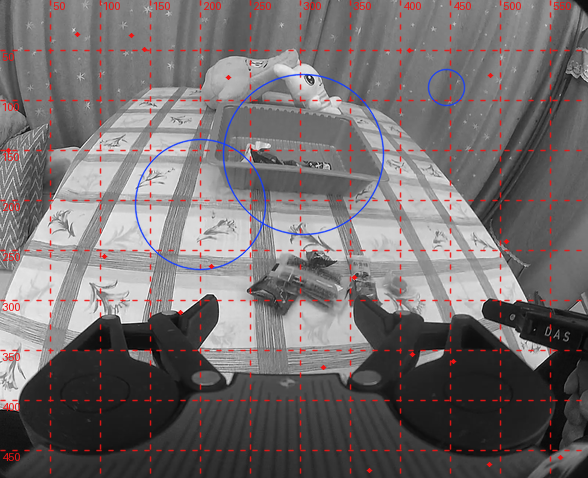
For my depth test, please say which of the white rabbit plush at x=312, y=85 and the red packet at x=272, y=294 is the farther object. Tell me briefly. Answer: Farther: the white rabbit plush
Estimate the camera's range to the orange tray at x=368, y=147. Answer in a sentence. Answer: I'd estimate 0.446 m.
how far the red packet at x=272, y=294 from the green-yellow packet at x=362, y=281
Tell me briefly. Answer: About 0.110 m, straight-line.
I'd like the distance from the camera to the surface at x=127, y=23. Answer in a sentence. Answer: I'd say 0.539 m.
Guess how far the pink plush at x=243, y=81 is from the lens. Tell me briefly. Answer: Looks like 0.534 m.
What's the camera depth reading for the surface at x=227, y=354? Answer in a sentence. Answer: It's 0.236 m away.
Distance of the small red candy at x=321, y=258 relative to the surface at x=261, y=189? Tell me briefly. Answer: About 0.157 m apart.
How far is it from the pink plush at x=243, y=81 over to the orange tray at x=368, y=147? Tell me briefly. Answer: Just about 0.313 m.
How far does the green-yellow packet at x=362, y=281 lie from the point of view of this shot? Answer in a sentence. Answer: Its depth is about 0.311 m.
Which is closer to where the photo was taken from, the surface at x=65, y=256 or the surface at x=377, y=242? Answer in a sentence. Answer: The surface at x=65, y=256 is nearer the lens.
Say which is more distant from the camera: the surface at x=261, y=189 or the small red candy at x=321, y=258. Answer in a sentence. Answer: The surface at x=261, y=189 is further away.
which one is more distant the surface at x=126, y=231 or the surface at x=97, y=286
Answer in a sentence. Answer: The surface at x=126, y=231 is further.
